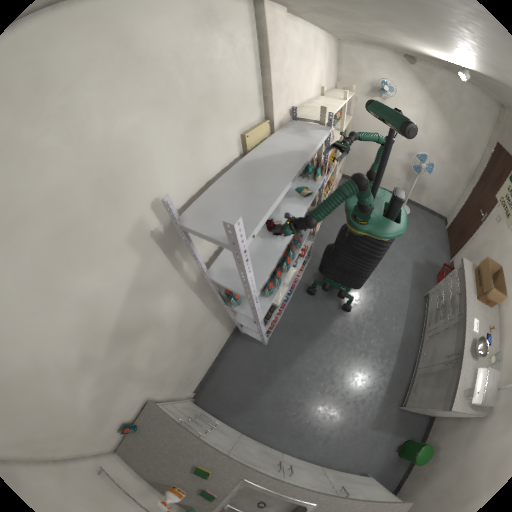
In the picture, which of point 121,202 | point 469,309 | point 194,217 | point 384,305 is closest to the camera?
point 121,202

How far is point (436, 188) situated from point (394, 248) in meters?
1.604

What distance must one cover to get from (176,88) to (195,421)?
191.0 centimetres

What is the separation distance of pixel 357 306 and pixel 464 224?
244.1cm

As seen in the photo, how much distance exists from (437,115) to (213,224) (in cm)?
358.4

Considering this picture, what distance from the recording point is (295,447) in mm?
1349

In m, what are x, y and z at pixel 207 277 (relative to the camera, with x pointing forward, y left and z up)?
(1.050, 0.256, -0.113)

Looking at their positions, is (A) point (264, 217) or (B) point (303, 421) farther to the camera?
(B) point (303, 421)

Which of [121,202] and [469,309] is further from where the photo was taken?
[469,309]

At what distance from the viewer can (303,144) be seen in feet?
3.271

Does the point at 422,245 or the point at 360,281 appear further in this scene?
the point at 422,245

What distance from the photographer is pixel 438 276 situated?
2137 mm

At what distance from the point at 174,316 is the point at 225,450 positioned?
1.016 metres

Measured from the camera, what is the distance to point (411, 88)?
1584 mm

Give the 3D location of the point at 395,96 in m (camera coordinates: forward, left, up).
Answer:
(1.843, -2.067, 2.364)

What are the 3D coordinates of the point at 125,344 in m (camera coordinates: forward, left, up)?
(0.750, 0.606, -0.411)

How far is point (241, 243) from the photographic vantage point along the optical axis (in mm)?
601

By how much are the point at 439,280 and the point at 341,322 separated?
1797mm

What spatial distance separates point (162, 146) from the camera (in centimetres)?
60.0

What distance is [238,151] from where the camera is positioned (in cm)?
100.8

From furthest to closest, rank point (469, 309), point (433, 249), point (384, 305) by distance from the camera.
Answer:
point (433, 249) > point (384, 305) > point (469, 309)

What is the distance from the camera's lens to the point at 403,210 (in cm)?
118.9

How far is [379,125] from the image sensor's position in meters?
2.374
